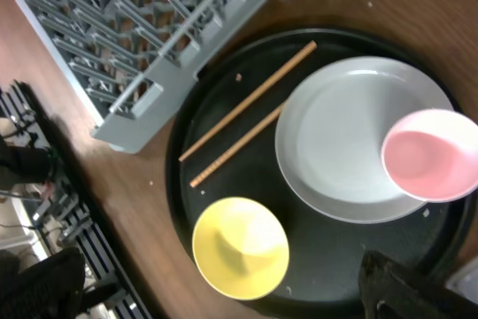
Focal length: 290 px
Is 20 cm more than the distance from the fingertips to the yellow bowl seen at (241, 247)? (Y/N)

N.

How far forward until the jaws are level with the pink cup seen at (435, 147)? Answer in a sentence.

Projected onto the approach axis, the distance from the fingertips to the pink cup seen at (435, 147) comes to 17.5 cm.

side-to-side offset of the pink cup seen at (435, 147) from fingertips
Answer in a sentence.

The lateral move that lines the hand up with the pink cup seen at (435, 147) is 20.0 cm to the right.

